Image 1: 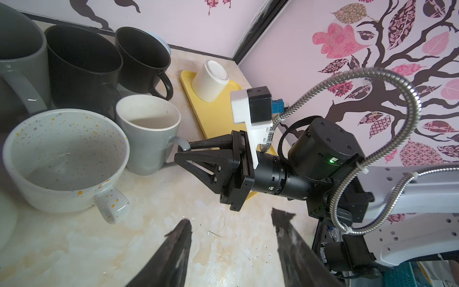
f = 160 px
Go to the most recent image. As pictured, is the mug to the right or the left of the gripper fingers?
Left

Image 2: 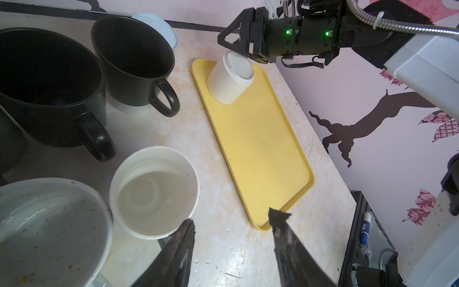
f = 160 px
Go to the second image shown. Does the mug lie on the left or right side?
Left

